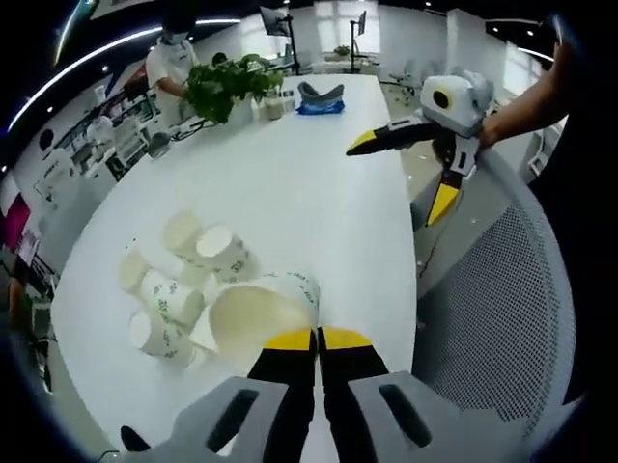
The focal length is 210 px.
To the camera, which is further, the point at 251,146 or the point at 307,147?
the point at 251,146

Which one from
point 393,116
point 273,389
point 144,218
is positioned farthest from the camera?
point 393,116

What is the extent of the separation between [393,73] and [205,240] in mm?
5567

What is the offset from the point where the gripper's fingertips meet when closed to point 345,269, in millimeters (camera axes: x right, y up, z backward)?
(46, -3, -152)

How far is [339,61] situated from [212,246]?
13.386 ft

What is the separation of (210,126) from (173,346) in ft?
3.01

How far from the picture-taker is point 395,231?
307mm

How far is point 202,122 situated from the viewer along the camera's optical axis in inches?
33.28

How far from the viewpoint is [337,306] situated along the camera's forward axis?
0.24m

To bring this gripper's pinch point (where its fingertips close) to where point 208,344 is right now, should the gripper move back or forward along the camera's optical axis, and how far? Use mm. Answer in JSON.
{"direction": "forward", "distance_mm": 35}

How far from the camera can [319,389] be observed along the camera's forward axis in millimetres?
180

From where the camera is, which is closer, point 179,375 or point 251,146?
point 179,375

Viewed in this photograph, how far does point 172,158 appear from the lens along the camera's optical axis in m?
0.62

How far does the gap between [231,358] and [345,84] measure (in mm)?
1388

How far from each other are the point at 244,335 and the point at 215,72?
2.532 feet

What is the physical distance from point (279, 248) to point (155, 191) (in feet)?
1.61

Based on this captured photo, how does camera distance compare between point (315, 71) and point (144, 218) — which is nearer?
point (144, 218)

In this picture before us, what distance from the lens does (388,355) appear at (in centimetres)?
19.6

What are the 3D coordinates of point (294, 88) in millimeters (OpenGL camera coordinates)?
(-116, 895, -1051)

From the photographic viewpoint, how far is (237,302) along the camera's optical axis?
10.1 centimetres

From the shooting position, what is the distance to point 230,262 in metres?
0.23

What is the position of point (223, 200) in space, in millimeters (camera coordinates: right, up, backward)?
(-191, 65, -401)

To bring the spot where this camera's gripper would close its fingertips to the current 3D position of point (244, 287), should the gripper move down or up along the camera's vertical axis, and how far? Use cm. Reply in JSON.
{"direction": "up", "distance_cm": 2.0}

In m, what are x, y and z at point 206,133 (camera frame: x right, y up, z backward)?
(-0.463, 0.420, -0.720)

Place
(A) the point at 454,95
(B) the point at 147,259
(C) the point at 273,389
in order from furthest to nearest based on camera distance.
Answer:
1. (B) the point at 147,259
2. (A) the point at 454,95
3. (C) the point at 273,389

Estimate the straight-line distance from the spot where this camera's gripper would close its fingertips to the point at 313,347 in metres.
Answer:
0.04

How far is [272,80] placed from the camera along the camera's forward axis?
575 mm
